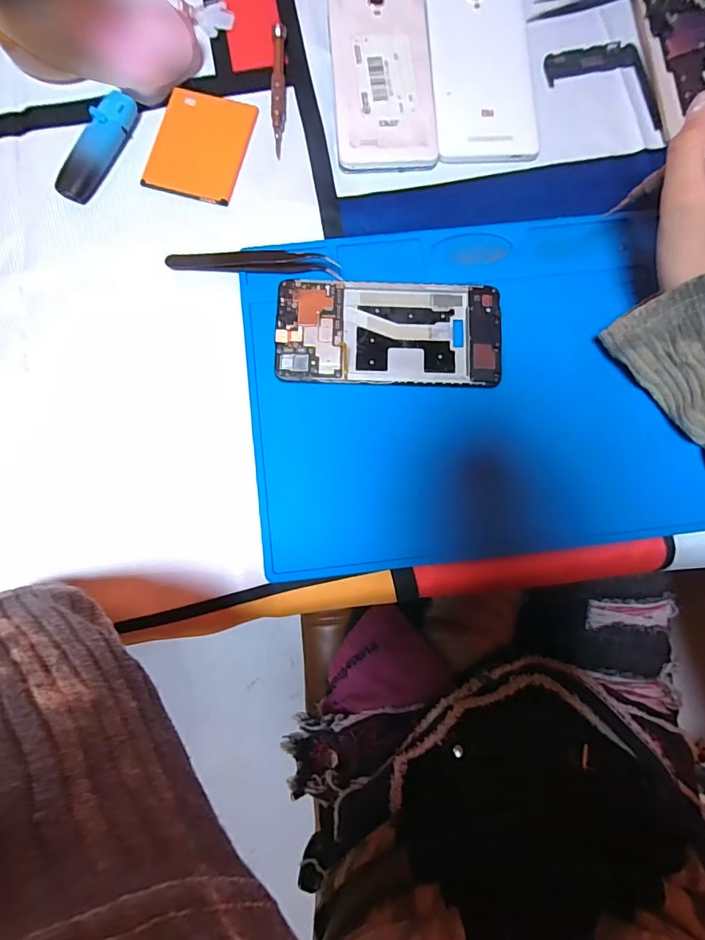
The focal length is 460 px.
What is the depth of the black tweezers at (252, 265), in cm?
30.9
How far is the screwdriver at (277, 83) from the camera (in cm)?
33.6
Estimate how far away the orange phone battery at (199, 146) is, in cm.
33.1
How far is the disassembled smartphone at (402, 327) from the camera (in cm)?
30.9
